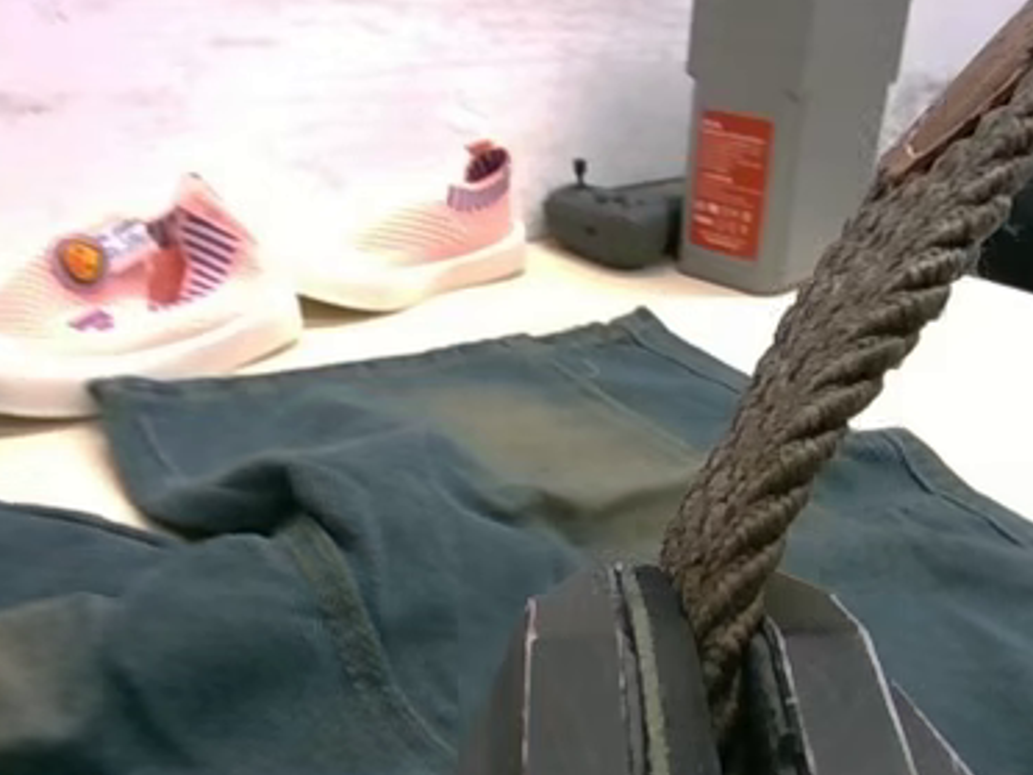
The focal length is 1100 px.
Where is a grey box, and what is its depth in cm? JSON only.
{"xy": [792, 62], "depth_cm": 61.2}
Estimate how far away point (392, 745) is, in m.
0.28
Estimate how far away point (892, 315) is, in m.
0.08
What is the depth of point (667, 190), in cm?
72.6
